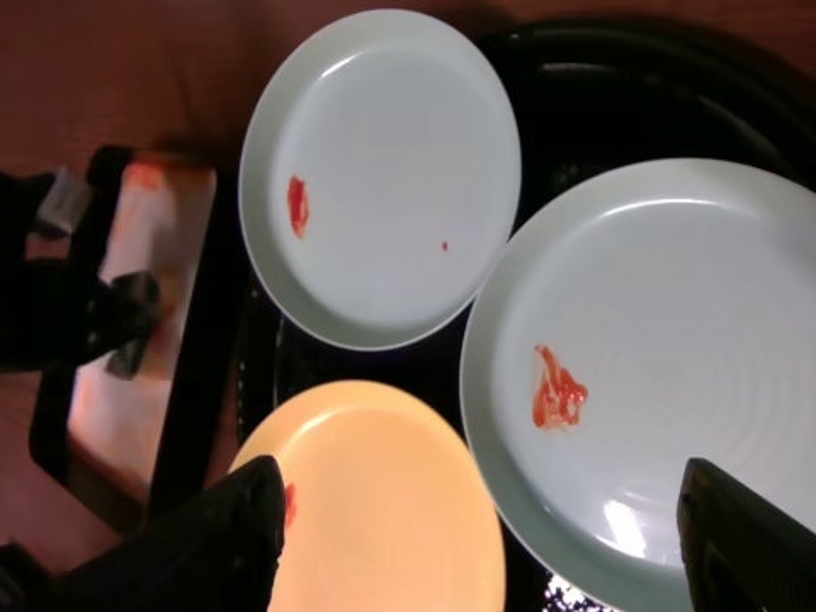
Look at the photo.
Q1. Compute the x-y correction (end-effector frame, no approach) needed to point the gripper at the wet black tray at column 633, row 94. Use meters. Round it. Return JSON. Count right and up as positive.
A1. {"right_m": 0.07, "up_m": 0.05}

Q2. How far is it from the fingertips to the plate at column 714, row 303 in meters? Round it. Return JSON.
A2. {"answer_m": 0.17}

Q3. In the approach direction, what's the distance between the fingertips and the wet black tray in meters? Round it. Return JSON.
A3. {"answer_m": 0.20}

